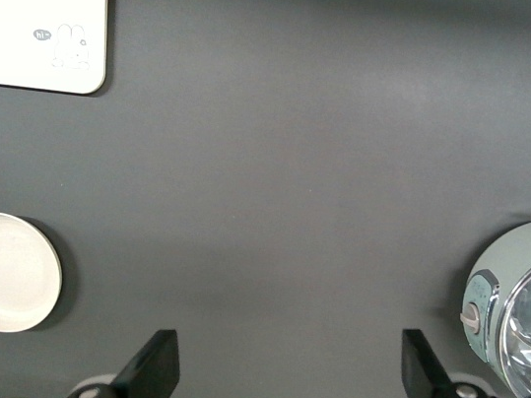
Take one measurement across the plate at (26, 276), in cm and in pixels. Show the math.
Real size ~ 17.8 cm
Opposite edges: (25, 222), (25, 329)
Apparent size = 329 - 222 = 107 px
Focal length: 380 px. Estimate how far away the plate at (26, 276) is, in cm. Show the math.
Depth = focal length * real size / apparent size = 380 * 17.8 / 107 = 63.2 cm
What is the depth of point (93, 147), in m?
0.590
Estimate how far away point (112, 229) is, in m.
0.608
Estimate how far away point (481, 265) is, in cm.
52.5
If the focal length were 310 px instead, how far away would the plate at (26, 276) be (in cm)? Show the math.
Depth = focal length * real size / apparent size = 310 * 17.8 / 107 = 51.6 cm
